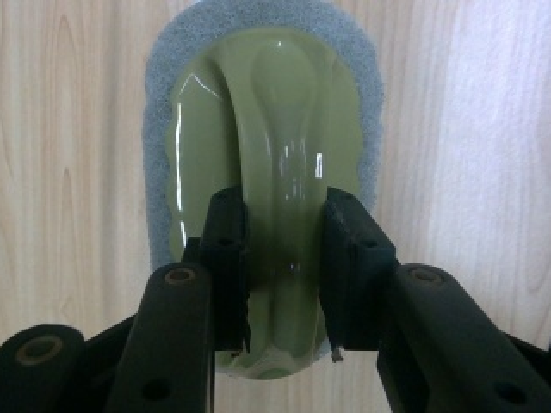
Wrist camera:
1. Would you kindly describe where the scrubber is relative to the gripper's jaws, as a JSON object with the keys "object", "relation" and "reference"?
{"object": "scrubber", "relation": "between", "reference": "gripper jaws"}
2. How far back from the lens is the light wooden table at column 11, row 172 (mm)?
252 mm from the camera.
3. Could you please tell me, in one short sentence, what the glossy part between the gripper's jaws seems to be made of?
It seems to be made of smooth, shiny plastic.
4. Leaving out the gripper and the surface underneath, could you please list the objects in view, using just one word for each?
Scrubber
